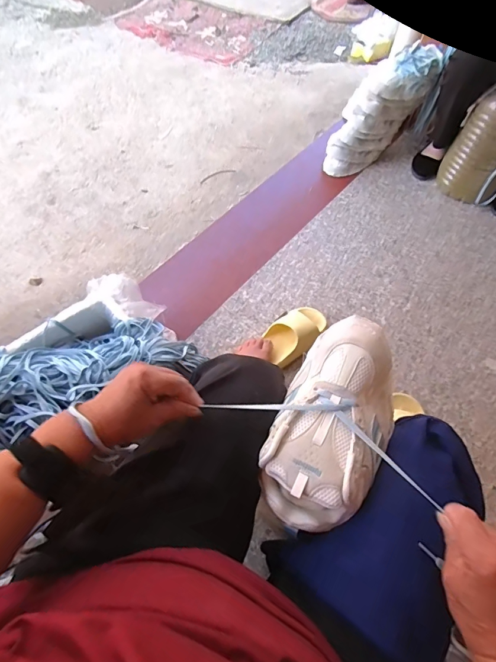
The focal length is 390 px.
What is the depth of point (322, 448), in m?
0.397
